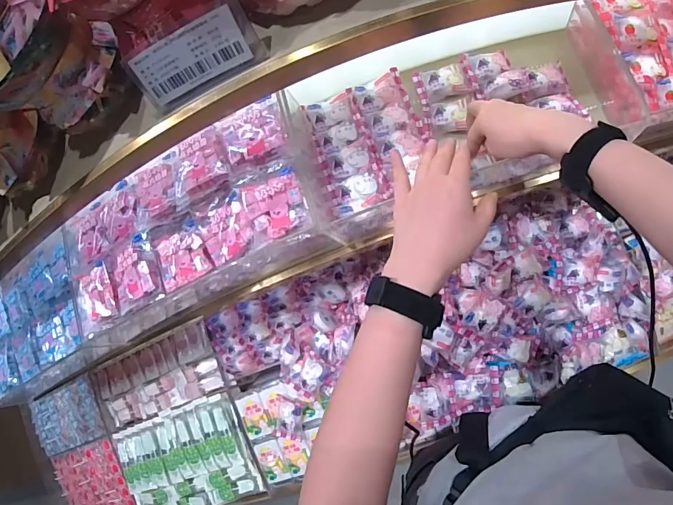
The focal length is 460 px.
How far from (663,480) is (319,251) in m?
0.425

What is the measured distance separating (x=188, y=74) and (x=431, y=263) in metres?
0.241

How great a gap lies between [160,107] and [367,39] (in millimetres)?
172

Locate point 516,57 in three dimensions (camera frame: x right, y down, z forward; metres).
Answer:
(0.205, -0.251, 0.498)

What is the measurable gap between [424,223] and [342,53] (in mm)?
149

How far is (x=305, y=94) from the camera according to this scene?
1.712 feet

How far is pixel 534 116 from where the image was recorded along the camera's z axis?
35.1cm

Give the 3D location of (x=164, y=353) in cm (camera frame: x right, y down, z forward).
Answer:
(-31.4, 16.4, 75.3)

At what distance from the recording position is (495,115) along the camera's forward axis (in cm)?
38.6

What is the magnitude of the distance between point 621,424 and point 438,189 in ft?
0.862

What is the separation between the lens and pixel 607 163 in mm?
288

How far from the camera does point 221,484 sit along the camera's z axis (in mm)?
675

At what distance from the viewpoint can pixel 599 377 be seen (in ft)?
1.283

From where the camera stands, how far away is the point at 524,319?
1.745 ft

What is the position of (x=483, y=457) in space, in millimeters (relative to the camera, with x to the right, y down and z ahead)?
(122, 179, 352)

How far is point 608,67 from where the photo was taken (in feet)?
1.353

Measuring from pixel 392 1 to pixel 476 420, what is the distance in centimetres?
39.7

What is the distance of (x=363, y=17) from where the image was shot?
312 mm
